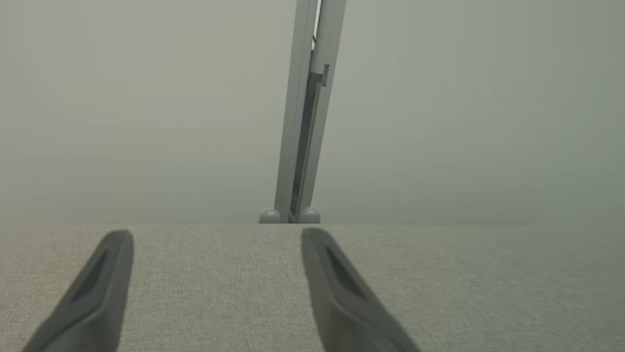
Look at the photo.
> Could you tell me how far apart the point at 27,213 and the post located at 315,55 really are? Give it in metres.
Around 0.566 m
> What depth does the camera see the point at 623,202 at? Give it in metres.
Around 0.928 m
> What's the camera depth reading for the post located at 315,55? Give it in metres.
Around 0.688 m
> Less than 0.13 m from the camera: is that where the point at 141,310 is?
No
> Distance of the point at 272,33 from the lens? Give it in metres.
Around 0.647 m
